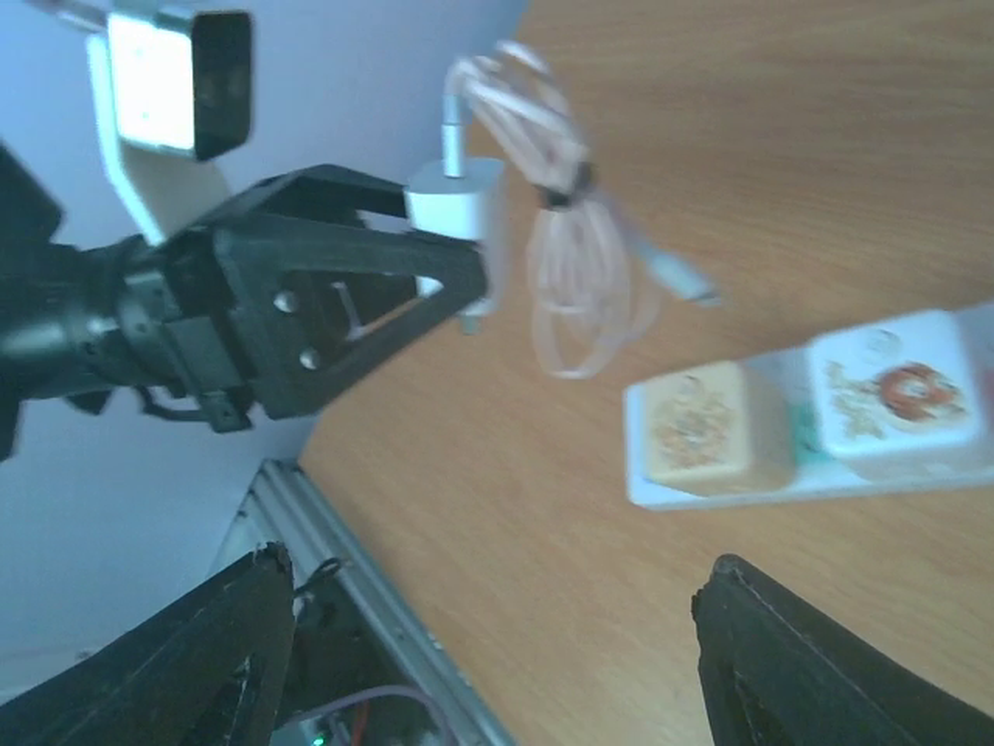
Question: If the camera may only move in a straight line, which of the white power strip at (823,477) or the plug at (463,205) is the shorter trip to bump?
Answer: the plug

Question: Cropping away the upper part of the picture bit by bit, which of the plug at (463,205) or the white power strip at (823,477) is the last to remain?
Answer: the white power strip

Question: In a horizontally mirrored copy of this shot, the plug at (463,205) sits on which side of the white power strip at (823,477), right or left?
Answer: right

Question: If the white power strip at (823,477) stays put and the plug at (463,205) is nudged so they touch, which way is the plug at (463,205) nudged, left or right, as the camera sees it?
Answer: right

